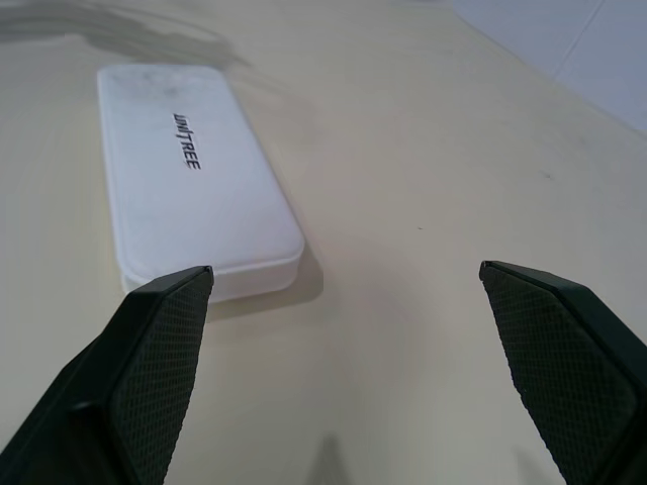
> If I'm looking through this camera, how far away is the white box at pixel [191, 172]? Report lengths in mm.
Seen from the camera, the white box at pixel [191, 172] lies at a depth of 203 mm.
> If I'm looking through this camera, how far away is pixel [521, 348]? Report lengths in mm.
Seen from the camera, pixel [521, 348] lies at a depth of 84 mm.
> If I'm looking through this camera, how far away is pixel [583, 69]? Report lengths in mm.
Seen from the camera, pixel [583, 69] lies at a depth of 545 mm.
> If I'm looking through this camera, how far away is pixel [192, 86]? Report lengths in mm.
Seen from the camera, pixel [192, 86] lies at a depth of 261 mm.
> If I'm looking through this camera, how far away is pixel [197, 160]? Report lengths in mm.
Seen from the camera, pixel [197, 160] lies at a depth of 211 mm.
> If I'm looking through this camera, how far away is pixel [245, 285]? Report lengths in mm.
Seen from the camera, pixel [245, 285] lies at a depth of 179 mm.
